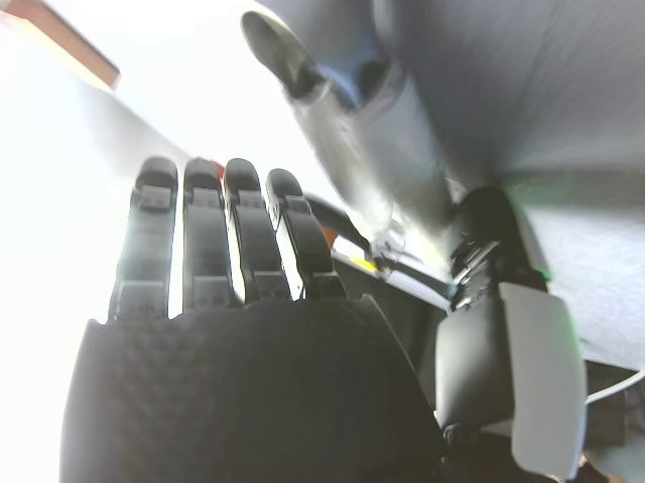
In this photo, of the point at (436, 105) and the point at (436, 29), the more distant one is the point at (436, 105).
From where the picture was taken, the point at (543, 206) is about 0.130 m away.
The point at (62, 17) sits 0.181 m from the camera.
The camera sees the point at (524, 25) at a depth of 0.068 m.
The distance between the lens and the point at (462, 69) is 0.087 m.
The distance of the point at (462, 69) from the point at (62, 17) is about 0.238 m.
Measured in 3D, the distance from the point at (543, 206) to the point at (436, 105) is 0.067 m.
